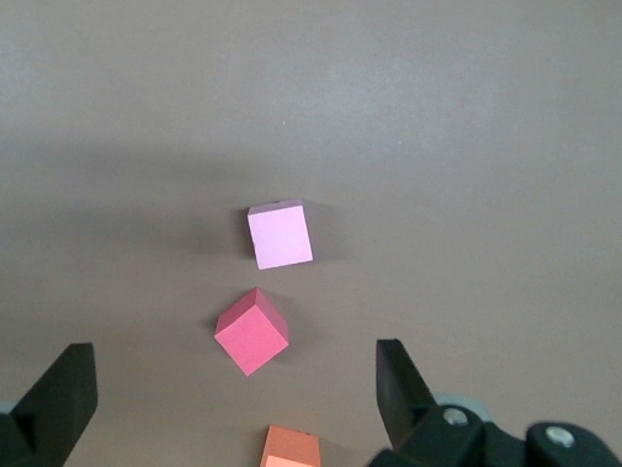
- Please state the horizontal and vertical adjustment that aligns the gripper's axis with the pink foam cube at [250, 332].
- Left by 0.6 cm; down by 15.3 cm
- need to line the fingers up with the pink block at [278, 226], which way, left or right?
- Right
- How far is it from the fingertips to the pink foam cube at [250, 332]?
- 37.1 cm
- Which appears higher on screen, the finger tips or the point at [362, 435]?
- The finger tips
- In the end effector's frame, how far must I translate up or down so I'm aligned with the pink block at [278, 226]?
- Down by 3.6 cm
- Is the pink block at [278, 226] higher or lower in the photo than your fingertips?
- Higher
